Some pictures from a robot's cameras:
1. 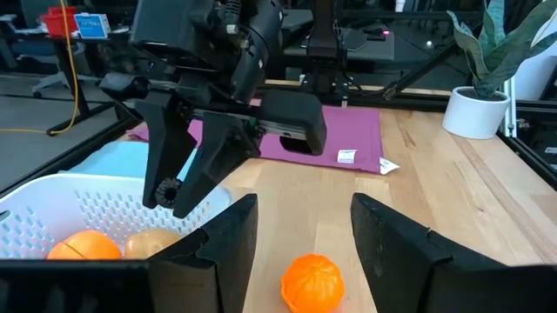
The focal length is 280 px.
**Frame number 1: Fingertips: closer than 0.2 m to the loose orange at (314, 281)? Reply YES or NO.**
YES

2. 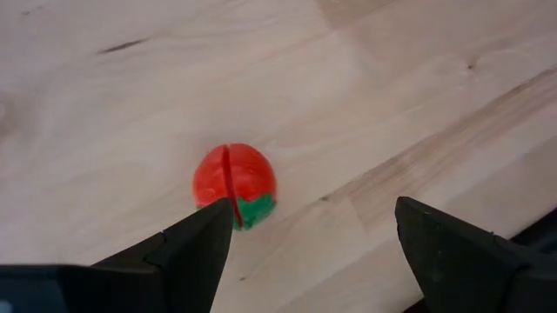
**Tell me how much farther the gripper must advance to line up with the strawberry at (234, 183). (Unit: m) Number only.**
0.025

